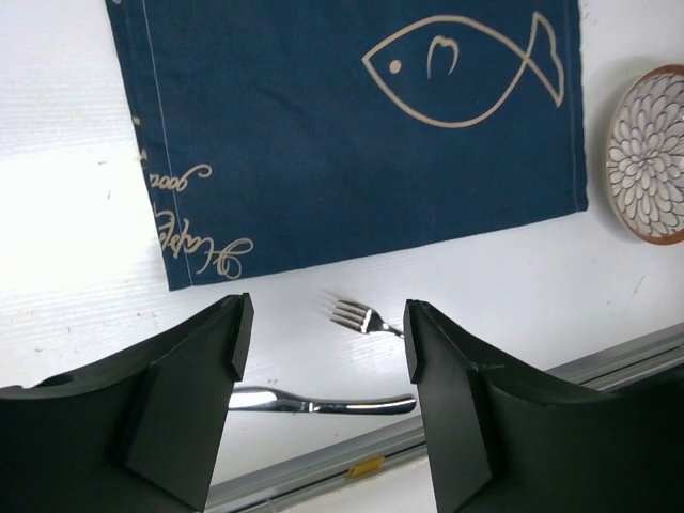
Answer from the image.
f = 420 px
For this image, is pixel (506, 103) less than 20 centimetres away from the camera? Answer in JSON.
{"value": false}

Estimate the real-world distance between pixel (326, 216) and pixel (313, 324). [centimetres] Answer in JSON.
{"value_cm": 10.2}

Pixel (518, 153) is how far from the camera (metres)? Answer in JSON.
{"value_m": 0.450}

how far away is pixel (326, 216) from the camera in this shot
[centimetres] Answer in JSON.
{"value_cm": 38.6}

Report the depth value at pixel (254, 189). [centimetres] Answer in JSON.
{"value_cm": 36.3}

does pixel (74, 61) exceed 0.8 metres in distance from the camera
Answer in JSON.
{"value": false}

